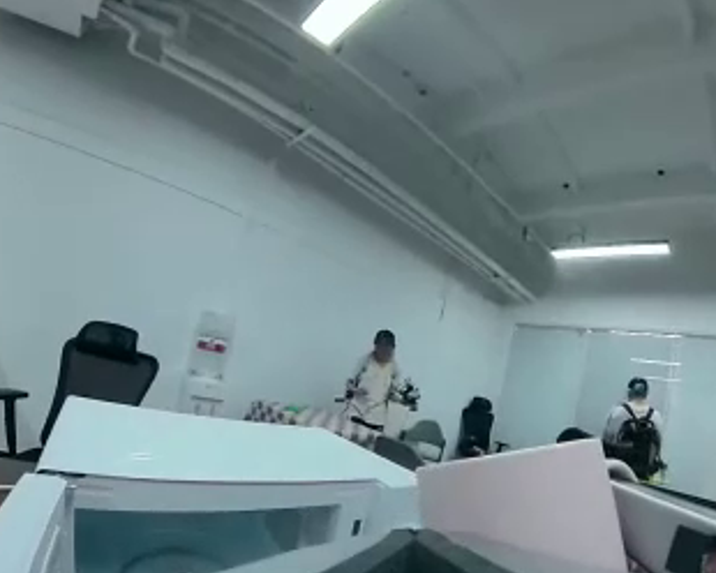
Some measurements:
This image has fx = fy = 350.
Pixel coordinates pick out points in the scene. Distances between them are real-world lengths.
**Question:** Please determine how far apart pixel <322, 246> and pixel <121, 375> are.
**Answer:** Close to 198.1cm.

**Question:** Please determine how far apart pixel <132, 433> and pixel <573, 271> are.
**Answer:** Close to 506.6cm.

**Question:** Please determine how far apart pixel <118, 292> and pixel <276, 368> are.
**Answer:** Close to 128.5cm.

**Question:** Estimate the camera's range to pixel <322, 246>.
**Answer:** Somewhere near 316.4cm.

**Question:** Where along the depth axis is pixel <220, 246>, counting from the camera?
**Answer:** It's 264.3cm away.

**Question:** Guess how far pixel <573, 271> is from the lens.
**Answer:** Roughly 426.4cm.

